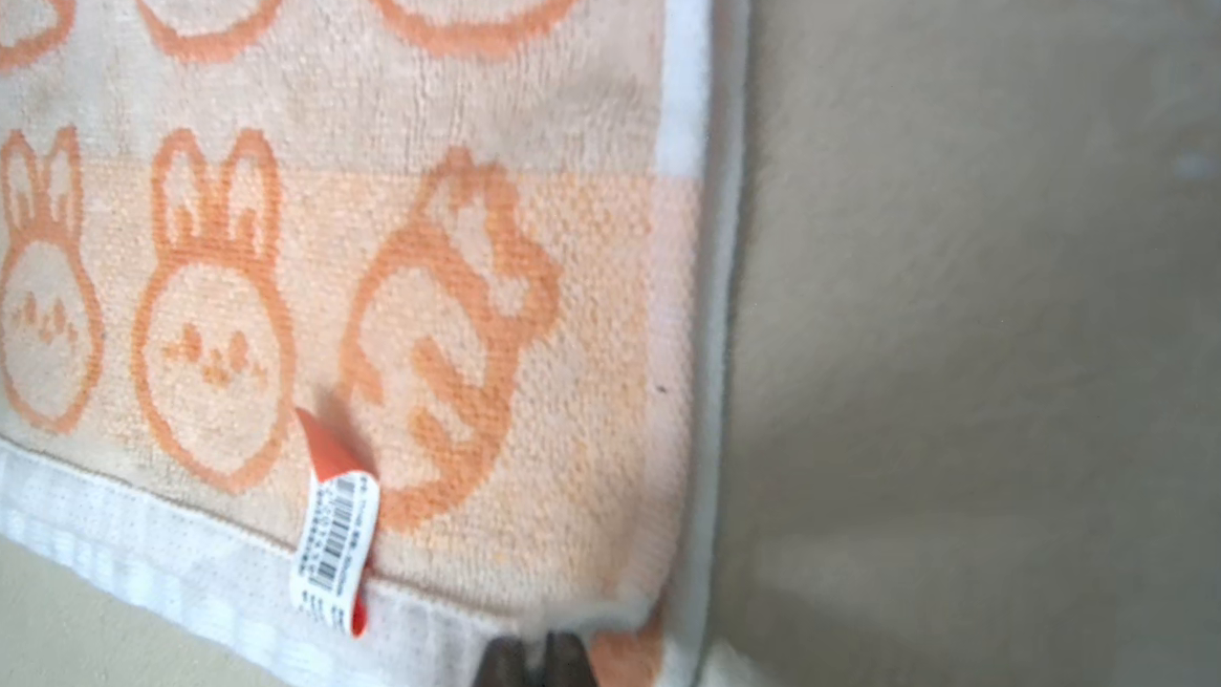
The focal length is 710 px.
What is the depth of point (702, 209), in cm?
9.7
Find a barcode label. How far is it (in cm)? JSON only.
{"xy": [332, 550], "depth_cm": 13.2}
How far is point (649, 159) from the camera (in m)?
0.098
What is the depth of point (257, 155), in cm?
13.2
